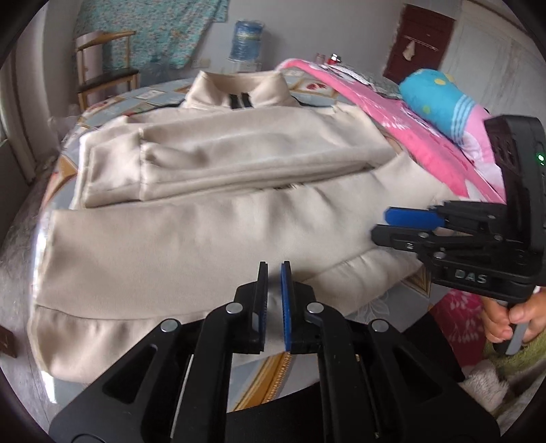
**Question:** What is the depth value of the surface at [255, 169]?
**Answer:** ~188 millimetres

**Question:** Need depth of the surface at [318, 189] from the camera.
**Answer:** ~201 millimetres

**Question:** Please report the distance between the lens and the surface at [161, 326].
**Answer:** ~63 millimetres

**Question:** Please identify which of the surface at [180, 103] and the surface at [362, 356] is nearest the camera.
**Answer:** the surface at [362, 356]

